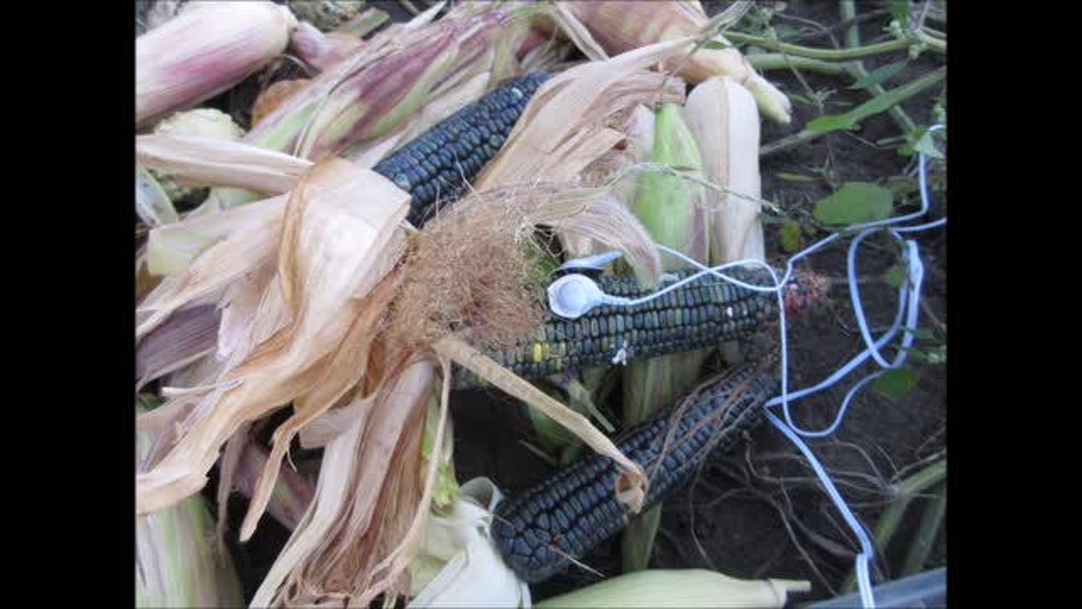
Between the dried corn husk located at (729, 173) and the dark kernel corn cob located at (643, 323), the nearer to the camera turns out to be the dark kernel corn cob.
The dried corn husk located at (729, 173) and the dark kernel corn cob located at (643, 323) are 106 mm apart.
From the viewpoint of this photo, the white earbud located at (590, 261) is 406 mm away.
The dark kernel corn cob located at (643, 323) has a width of 32 mm.
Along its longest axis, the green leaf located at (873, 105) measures 63 mm.
